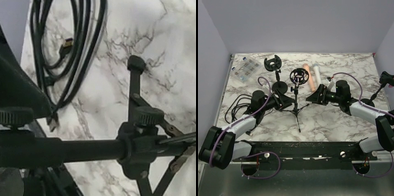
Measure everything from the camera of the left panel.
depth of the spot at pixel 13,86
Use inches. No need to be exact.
10 in
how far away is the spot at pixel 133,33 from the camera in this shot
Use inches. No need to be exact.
15 in
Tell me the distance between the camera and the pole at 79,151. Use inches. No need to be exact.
9 in
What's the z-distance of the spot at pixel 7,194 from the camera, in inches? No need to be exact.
5 in
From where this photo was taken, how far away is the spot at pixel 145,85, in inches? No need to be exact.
14 in
